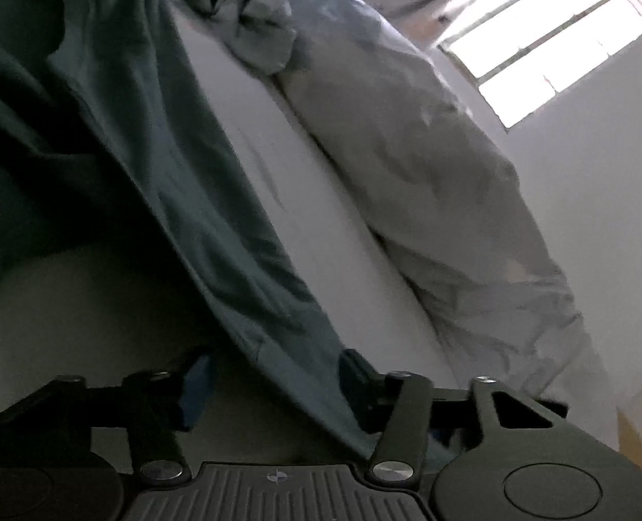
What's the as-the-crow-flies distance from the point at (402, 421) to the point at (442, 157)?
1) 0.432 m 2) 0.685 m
2)
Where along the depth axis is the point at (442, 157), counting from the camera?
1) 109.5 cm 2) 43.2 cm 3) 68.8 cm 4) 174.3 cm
3)
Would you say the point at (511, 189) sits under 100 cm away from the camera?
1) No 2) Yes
2)
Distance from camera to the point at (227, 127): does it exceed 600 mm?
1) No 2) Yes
1)
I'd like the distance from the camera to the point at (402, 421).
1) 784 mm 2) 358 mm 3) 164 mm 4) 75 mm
4)
